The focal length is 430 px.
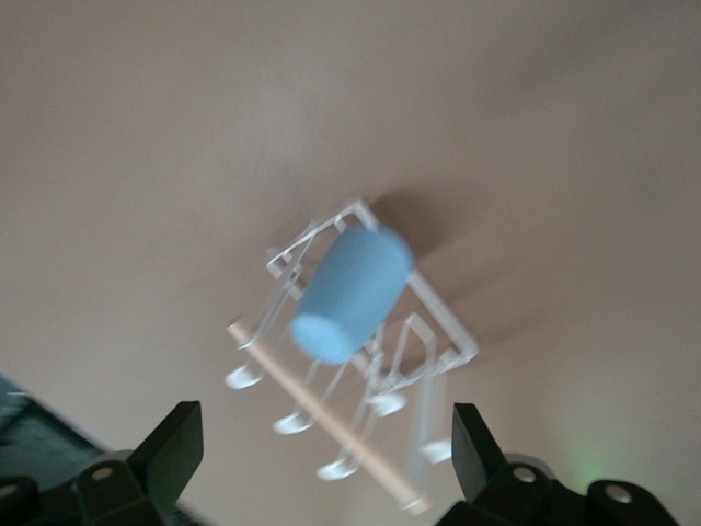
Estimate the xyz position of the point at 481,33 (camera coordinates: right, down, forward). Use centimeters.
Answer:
(10.0, -18.4, 33.0)

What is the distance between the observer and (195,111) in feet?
1.36

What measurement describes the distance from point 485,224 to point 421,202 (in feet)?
0.22

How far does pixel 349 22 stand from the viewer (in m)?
0.35

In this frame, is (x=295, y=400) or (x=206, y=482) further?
(x=206, y=482)

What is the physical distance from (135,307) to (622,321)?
1.975 ft

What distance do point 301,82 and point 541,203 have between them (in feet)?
0.80

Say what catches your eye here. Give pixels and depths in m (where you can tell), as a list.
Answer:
- white wire cup holder (438, 330)
- light-blue cup (351, 294): 0.323 m

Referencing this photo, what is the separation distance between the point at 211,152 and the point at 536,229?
1.089 feet

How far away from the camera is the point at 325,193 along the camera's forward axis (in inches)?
17.02

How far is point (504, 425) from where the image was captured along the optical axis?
0.56 m

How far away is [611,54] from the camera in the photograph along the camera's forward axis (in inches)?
12.58

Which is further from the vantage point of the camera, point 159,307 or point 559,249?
point 159,307

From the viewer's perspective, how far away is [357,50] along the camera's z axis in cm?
35.6

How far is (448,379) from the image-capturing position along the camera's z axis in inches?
21.06

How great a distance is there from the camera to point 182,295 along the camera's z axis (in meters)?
0.55

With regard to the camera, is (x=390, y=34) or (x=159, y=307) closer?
(x=390, y=34)

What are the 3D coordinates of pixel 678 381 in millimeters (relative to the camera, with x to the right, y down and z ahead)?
(358, 126, 463)
